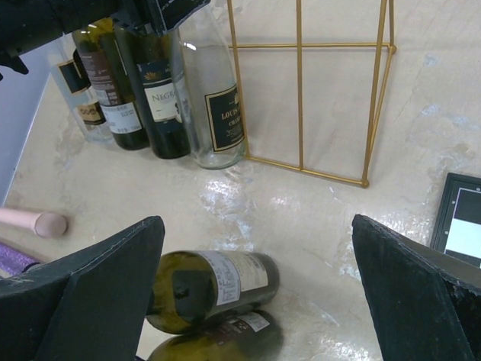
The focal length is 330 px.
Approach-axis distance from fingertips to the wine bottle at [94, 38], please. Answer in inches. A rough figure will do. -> Around 14 inches
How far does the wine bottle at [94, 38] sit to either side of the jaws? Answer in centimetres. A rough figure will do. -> Left by 22 centimetres
